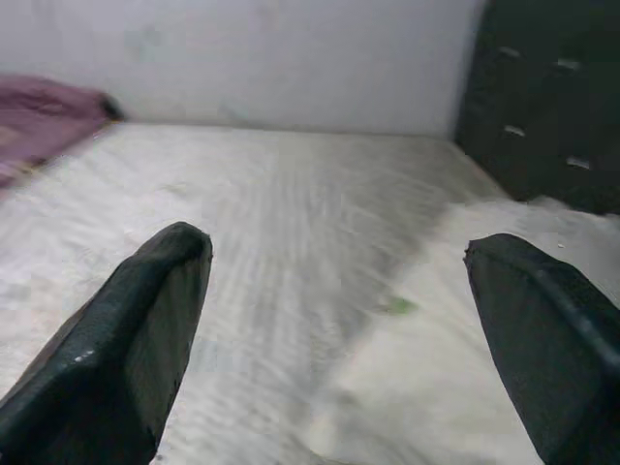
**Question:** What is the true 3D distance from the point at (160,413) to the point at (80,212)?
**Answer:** 97.5 cm

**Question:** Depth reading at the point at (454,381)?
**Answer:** 40.1 cm

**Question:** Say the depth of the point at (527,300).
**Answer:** 7.6 cm

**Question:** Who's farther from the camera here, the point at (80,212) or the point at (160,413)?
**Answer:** the point at (80,212)

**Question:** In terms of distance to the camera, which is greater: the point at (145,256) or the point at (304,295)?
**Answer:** the point at (304,295)

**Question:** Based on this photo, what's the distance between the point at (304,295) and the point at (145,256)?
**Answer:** 63.8 cm

